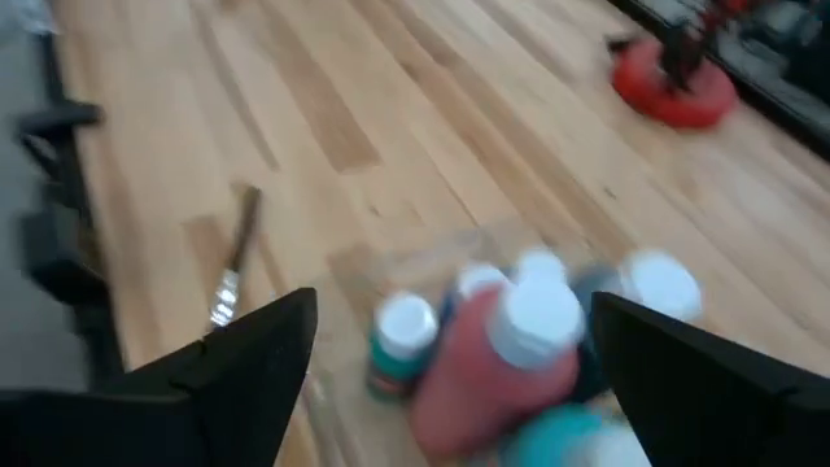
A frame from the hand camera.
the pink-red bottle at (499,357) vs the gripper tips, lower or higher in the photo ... lower
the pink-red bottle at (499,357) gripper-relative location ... 2 cm to the right, then 3 cm down, then 3 cm forward
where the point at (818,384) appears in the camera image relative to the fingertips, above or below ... below
